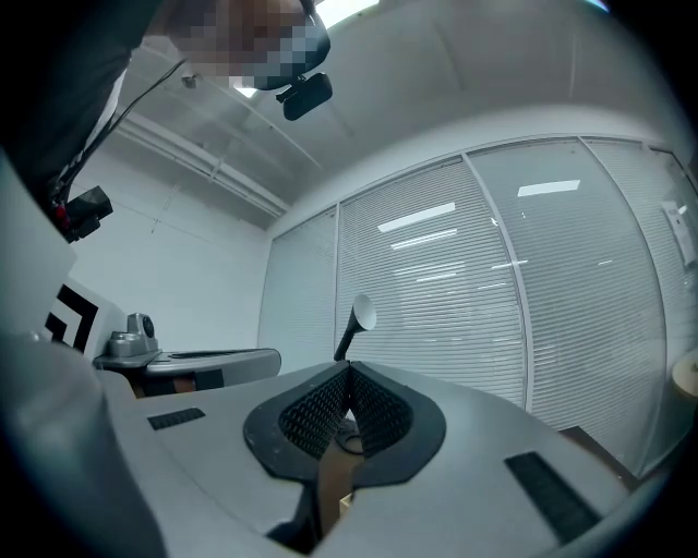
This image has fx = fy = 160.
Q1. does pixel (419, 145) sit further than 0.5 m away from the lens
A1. Yes

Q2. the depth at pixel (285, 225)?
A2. Estimated at 1.81 m.

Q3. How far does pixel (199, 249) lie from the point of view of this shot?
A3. Depth: 1.36 m.

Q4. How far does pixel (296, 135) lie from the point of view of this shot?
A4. That's 1.62 m.

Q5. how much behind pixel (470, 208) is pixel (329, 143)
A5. Pixel (329, 143) is farther by 0.97 m.

